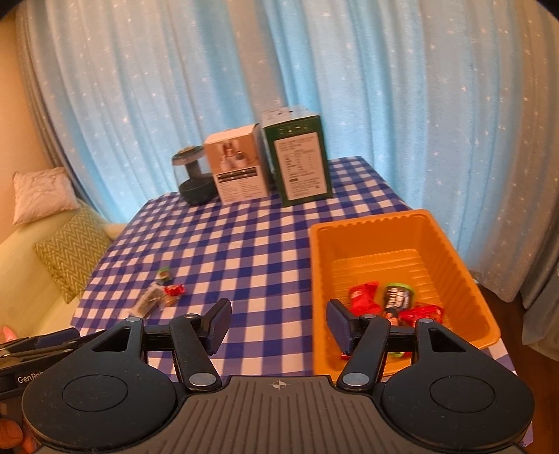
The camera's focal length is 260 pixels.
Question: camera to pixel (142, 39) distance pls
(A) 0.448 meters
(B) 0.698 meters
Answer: B

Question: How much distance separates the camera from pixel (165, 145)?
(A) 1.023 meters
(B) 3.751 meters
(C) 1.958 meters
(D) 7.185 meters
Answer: A

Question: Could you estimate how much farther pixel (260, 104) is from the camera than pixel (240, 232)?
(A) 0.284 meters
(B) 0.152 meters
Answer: B

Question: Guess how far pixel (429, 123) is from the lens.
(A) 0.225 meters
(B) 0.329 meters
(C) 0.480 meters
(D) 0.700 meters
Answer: D

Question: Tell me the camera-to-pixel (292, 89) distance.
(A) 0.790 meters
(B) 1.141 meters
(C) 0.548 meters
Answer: A

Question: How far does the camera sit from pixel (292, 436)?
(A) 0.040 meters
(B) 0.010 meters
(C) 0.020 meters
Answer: A

